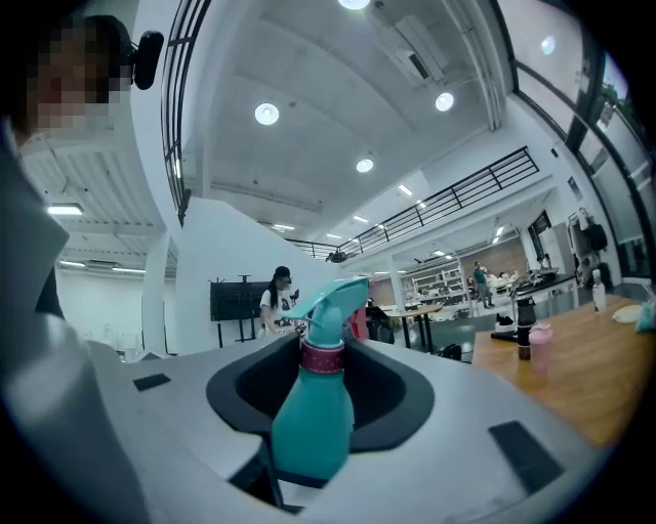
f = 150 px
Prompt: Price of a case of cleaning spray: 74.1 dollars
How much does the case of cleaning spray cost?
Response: The case of cleaning spray costs 74.1 dollars.

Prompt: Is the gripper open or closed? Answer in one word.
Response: Open

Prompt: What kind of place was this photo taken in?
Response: It was taken in a large, bright indoor space with high white ceilings and an upper level with railings.

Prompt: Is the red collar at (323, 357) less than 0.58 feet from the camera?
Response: yes

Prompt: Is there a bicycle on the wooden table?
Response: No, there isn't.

